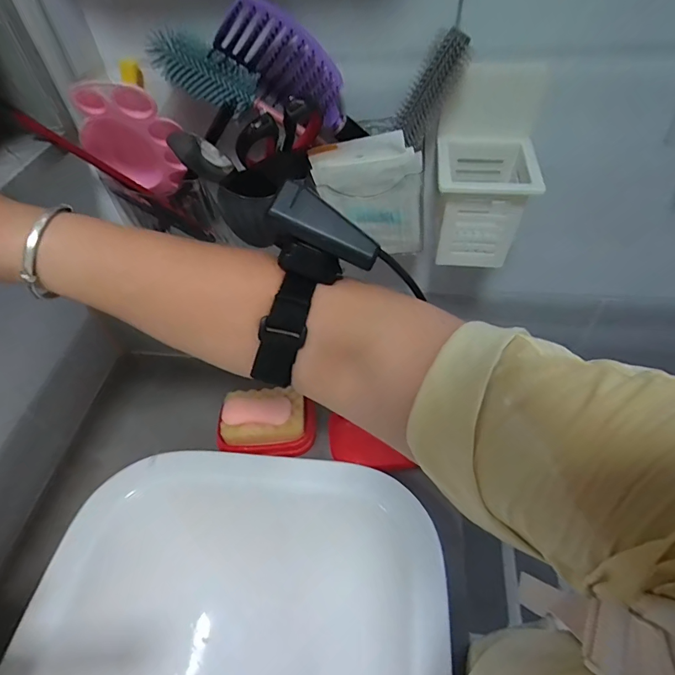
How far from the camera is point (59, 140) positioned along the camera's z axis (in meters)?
0.394

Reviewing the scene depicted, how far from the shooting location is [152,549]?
512mm

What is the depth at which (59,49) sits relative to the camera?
38.9 centimetres

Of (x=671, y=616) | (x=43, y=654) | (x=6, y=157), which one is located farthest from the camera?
(x=43, y=654)

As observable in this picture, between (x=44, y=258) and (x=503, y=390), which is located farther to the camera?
(x=44, y=258)

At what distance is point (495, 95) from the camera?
1.634 feet

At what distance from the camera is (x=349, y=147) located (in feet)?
1.316

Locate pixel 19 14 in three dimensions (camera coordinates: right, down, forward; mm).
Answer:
(-263, -267, 356)

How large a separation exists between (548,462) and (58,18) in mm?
512

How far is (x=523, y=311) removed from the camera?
640 mm

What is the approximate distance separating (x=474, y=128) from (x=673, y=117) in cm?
21.9

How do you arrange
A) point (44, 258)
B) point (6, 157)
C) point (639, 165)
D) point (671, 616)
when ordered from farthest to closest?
point (639, 165)
point (6, 157)
point (44, 258)
point (671, 616)

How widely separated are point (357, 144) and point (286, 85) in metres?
0.096

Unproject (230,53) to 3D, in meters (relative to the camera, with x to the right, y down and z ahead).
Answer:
(-0.100, -0.264, 0.401)

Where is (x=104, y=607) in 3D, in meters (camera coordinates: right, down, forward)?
(-0.256, 0.296, 0.473)

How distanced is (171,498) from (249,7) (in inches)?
20.44

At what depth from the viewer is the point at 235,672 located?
0.487 m

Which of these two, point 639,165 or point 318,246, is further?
point 639,165

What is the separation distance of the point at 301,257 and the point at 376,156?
18.6 cm

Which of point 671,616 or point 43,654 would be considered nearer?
point 671,616

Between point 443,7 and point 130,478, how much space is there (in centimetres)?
58.4

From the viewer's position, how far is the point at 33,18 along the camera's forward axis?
0.365 m

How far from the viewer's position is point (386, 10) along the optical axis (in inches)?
17.00
